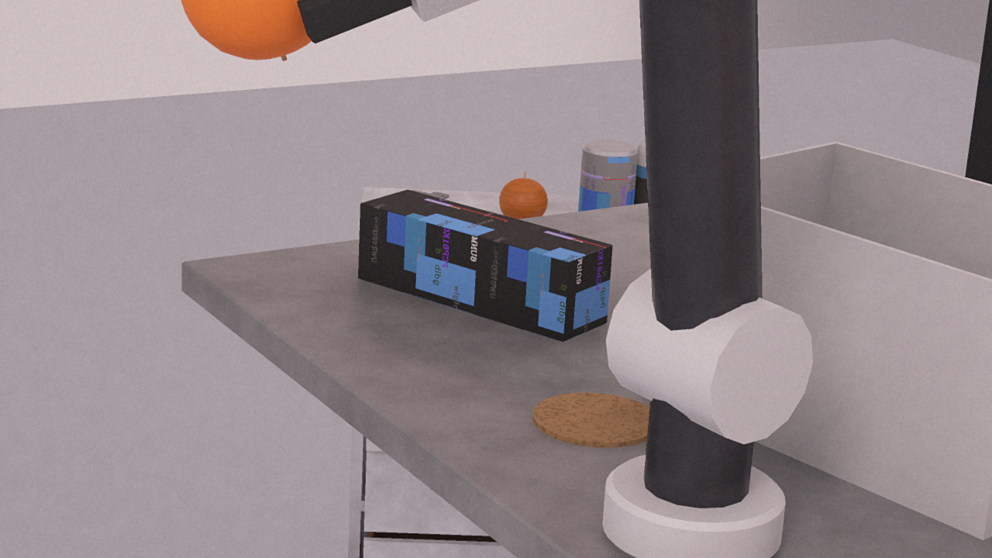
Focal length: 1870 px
Give an estimate of the distance between the coaster at pixel (x=593, y=419) and pixel (x=990, y=297).
Just about 1 foot.

Depth reading at the coaster at pixel (x=593, y=419)?
I'd estimate 4 feet.

Can you tell me which is farther away, pixel (x=948, y=395) or the box at pixel (x=485, y=263)?
The box at pixel (x=485, y=263) sits farther back.

Camera-to-pixel (x=969, y=75) range?
Pixel (x=969, y=75) sits about 23 feet away.

depth check: pixel (x=338, y=176) vs pixel (x=990, y=297), which is farther
Pixel (x=338, y=176) is farther.

What distance is pixel (x=293, y=339) from the camera at?
5 feet.

is pixel (x=686, y=521) behind pixel (x=190, y=125) depth-wise
(yes/no)
no

